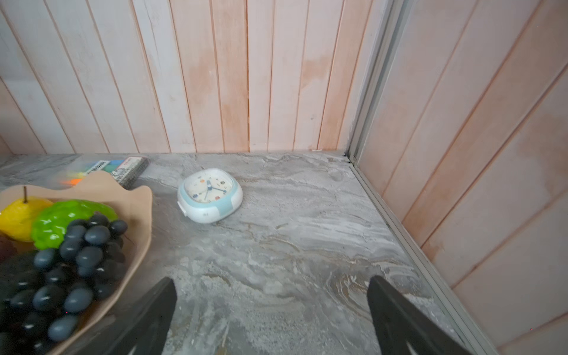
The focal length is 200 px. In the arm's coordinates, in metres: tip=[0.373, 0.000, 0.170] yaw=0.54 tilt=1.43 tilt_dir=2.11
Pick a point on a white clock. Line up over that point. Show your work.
White clock: pixel (210, 195)
Where the gripper would land: below the image
Error right in the image ≈ -0.093 m
Error up in the image ≈ 0.204 m
Image right, in the arm's axes = (cos(yaw), sin(yaw)) = (cos(0.54), sin(0.54)) = (0.858, 0.514)
Image up, in the arm's axes = (-sin(yaw), cos(yaw)) = (-0.514, 0.858)
Move = error right × image right + error up × image up = -0.093 × (0.858, 0.514) + 0.204 × (-0.514, 0.858) = (-0.185, 0.127) m
New position = tip + move = (0.373, 0.000) + (-0.185, 0.127) = (0.188, 0.127) m
Length of the move = √((-0.185)² + 0.127²) = 0.224 m
Lined up before the move (within 0.02 m)? 0.224 ≥ 0.02, so no
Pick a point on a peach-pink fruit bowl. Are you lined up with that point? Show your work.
Peach-pink fruit bowl: pixel (139, 211)
Where the gripper would land: below the image
Error right in the image ≈ -0.172 m
Error up in the image ≈ 0.147 m
Image right, in the arm's axes = (cos(yaw), sin(yaw)) = (cos(0.54), sin(0.54)) = (0.858, 0.514)
Image up, in the arm's axes = (-sin(yaw), cos(yaw)) = (-0.514, 0.858)
Move = error right × image right + error up × image up = -0.172 × (0.858, 0.514) + 0.147 × (-0.514, 0.858) = (-0.223, 0.038) m
New position = tip + move = (0.373, 0.000) + (-0.223, 0.038) = (0.150, 0.038) m
Length of the move = √((-0.223)² + 0.038²) = 0.226 m
Lined up (within 0.02 m)? 0.226 ≥ 0.02, so no
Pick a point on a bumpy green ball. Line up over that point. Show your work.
Bumpy green ball: pixel (61, 219)
Where the gripper would land: below the image
Error right in the image ≈ -0.228 m
Error up in the image ≈ 0.106 m
Image right, in the arm's axes = (cos(yaw), sin(yaw)) = (cos(0.54), sin(0.54)) = (0.858, 0.514)
Image up, in the arm's axes = (-sin(yaw), cos(yaw)) = (-0.514, 0.858)
Move = error right × image right + error up × image up = -0.228 × (0.858, 0.514) + 0.106 × (-0.514, 0.858) = (-0.250, -0.026) m
New position = tip + move = (0.373, 0.000) + (-0.250, -0.026) = (0.123, -0.026) m
Length of the move = √((-0.250)² + (-0.026)²) = 0.251 m
Lined up before the move (within 0.02 m)? 0.251 ≥ 0.02, so no
